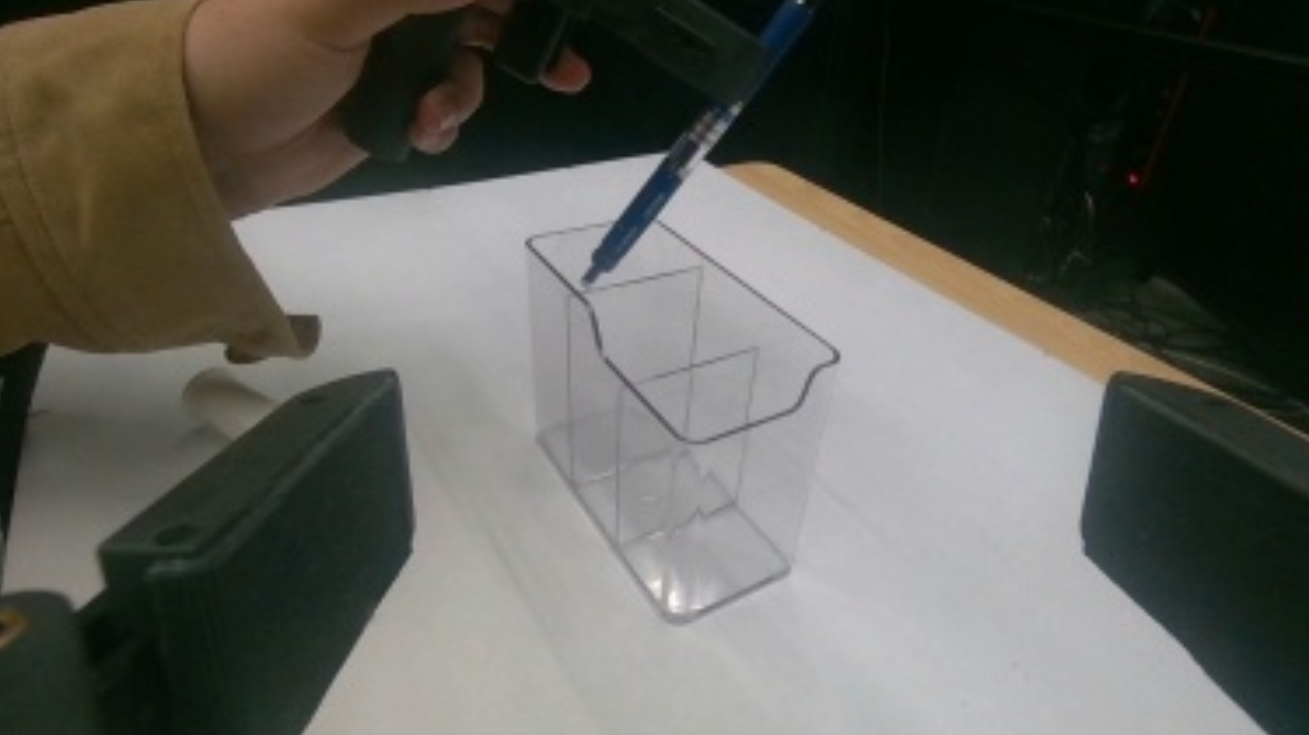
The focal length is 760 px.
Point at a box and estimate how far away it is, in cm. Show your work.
Position in the image: (684, 376)
Endpoints: (680, 239), (696, 613)
Size in the image = √((696 - 680)² + (613 - 239)²) = 374 px
Actual size ≈ 14.8 cm
Depth = focal length × actual size / size in the image = 760 × 14.8 / 374 = 30.1 cm
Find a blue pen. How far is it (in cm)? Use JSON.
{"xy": [715, 131], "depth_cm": 27.3}
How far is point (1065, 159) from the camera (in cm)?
182.9
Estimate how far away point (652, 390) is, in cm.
26.9
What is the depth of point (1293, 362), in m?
1.72
